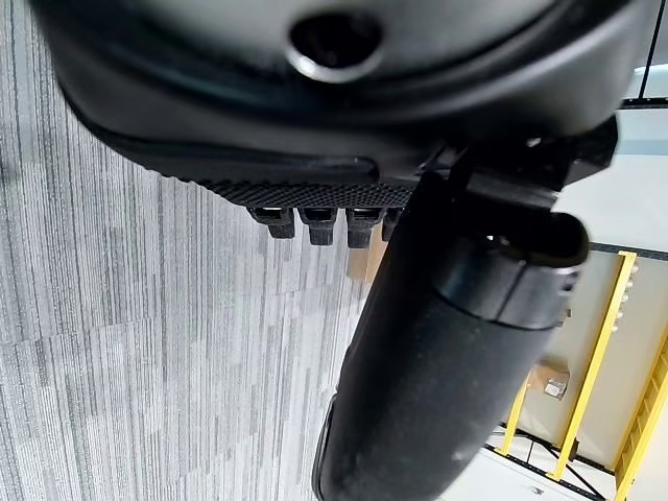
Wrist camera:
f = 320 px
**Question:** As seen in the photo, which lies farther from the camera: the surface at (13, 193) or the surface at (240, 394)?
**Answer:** the surface at (240, 394)

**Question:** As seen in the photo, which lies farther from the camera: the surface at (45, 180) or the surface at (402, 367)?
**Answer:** the surface at (45, 180)

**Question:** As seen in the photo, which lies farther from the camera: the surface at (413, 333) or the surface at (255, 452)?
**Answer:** the surface at (255, 452)

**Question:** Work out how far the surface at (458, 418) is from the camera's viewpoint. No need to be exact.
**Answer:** 69 millimetres

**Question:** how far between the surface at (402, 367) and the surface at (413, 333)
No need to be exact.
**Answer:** 9 millimetres

